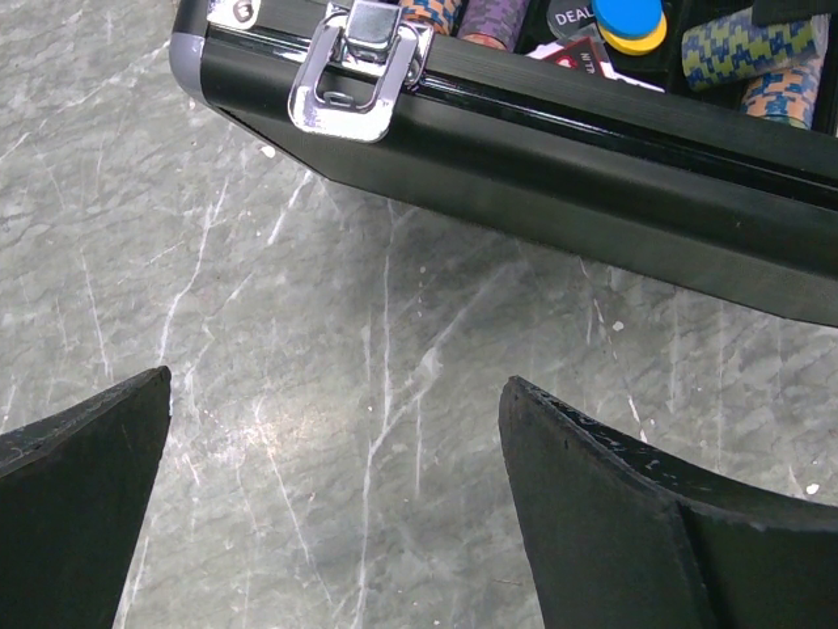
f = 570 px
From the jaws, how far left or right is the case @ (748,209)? 3.9 inches right or so.
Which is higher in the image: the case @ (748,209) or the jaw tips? In the image, the case @ (748,209) appears higher than the jaw tips.
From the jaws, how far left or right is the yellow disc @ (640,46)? 7.8 inches right or so.
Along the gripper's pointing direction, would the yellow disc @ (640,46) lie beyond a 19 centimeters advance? yep
